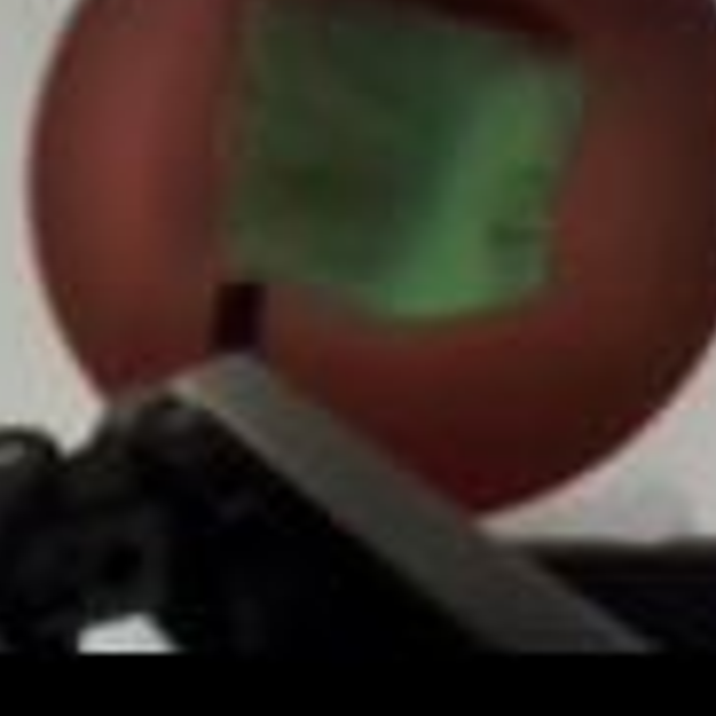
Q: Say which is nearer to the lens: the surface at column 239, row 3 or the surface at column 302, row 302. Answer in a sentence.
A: Between the surface at column 302, row 302 and the surface at column 239, row 3, the nearer to the camera turns out to be the surface at column 239, row 3.
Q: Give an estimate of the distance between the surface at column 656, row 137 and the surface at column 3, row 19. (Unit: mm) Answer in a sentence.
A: The surface at column 656, row 137 and the surface at column 3, row 19 are 182 millimetres apart.
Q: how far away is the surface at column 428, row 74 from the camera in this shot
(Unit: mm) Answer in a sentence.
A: Measured from the camera, the surface at column 428, row 74 is 223 millimetres away.
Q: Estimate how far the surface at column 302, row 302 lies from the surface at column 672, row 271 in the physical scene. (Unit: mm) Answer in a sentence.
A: Measured in 3D, the distance from the surface at column 672, row 271 to the surface at column 302, row 302 is 103 millimetres.
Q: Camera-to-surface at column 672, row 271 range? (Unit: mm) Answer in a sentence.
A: Measured from the camera, the surface at column 672, row 271 is 250 millimetres away.
